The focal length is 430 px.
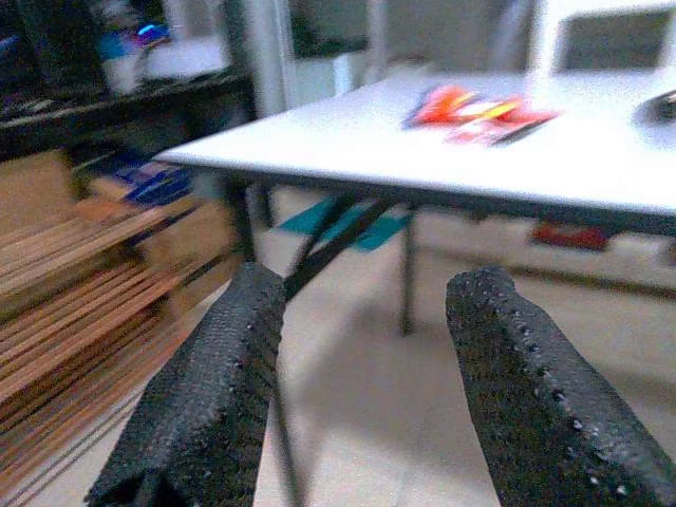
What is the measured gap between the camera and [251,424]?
70mm

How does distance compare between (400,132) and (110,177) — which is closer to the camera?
(400,132)

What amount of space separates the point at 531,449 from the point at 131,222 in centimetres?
100.1

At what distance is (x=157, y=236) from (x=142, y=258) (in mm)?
87

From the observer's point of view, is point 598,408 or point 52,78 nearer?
point 598,408

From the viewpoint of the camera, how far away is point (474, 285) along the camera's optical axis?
0.090 metres

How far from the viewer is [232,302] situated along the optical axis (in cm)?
7.9

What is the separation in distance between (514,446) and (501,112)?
1.591 feet

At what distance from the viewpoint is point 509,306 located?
3.12 inches

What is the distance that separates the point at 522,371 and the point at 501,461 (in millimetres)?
20

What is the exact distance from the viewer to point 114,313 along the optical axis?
0.965m

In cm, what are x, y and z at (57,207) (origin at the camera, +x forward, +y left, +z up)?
(103.6, 68.3, 10.4)

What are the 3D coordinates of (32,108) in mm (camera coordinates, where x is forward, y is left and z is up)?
(962, 691, 322)

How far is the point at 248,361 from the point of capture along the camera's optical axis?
2.70 inches

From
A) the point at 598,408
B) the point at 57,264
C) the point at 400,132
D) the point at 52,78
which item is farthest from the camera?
the point at 52,78

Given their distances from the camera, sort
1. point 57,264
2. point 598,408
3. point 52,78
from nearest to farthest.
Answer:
point 598,408, point 57,264, point 52,78

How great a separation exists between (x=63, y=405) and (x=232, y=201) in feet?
2.653

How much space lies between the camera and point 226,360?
0.065 metres

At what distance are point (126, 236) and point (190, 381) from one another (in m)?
0.942

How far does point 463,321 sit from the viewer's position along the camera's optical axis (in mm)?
94

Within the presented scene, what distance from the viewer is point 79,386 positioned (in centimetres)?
101.5

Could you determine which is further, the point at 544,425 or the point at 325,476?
the point at 325,476

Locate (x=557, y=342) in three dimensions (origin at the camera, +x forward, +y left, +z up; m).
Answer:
(0.069, -0.036, -0.015)
